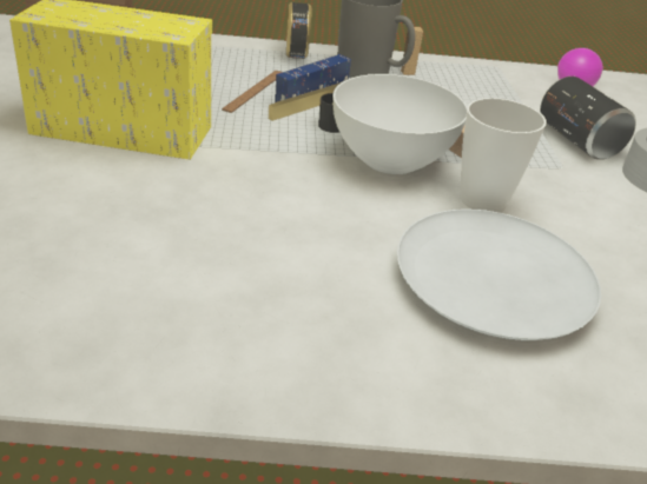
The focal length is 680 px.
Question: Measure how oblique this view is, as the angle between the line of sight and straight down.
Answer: 53 deg

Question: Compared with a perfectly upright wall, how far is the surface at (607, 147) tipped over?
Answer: 0 deg

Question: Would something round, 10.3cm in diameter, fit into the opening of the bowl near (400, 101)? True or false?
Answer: true

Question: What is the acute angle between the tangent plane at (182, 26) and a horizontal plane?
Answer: 0 deg

